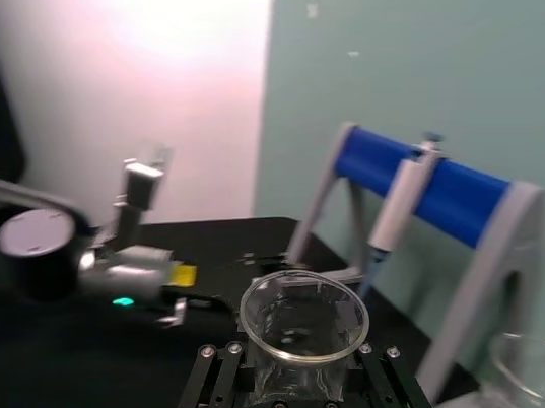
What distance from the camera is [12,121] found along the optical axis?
723 millimetres

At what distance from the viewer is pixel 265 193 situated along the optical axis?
3.646 ft

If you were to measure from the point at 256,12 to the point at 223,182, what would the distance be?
45.7 centimetres

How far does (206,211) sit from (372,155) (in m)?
0.72

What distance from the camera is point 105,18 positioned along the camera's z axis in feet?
2.87

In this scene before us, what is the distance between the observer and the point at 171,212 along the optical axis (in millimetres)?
1120

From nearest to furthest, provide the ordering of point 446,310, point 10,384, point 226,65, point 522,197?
1. point 522,197
2. point 10,384
3. point 446,310
4. point 226,65

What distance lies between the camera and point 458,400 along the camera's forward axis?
1.467 feet

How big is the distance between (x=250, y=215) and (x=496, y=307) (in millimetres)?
826

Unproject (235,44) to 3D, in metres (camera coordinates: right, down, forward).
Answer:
(-0.093, -0.406, 1.000)

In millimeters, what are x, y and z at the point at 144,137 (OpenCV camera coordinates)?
(-324, -169, 1012)

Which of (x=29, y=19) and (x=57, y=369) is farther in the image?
(x=29, y=19)

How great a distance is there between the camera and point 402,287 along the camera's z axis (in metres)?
0.62

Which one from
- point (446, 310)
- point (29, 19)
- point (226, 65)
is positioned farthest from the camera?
point (226, 65)

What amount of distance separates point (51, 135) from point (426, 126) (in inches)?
32.57

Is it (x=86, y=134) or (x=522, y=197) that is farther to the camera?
(x=86, y=134)

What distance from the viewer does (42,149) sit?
937 mm

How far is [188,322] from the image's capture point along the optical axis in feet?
1.78

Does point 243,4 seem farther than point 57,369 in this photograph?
Yes

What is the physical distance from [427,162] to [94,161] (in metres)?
0.84

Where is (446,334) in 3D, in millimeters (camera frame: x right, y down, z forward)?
(163, 123, 375)

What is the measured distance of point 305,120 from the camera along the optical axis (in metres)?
0.88

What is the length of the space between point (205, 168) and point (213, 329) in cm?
63.9
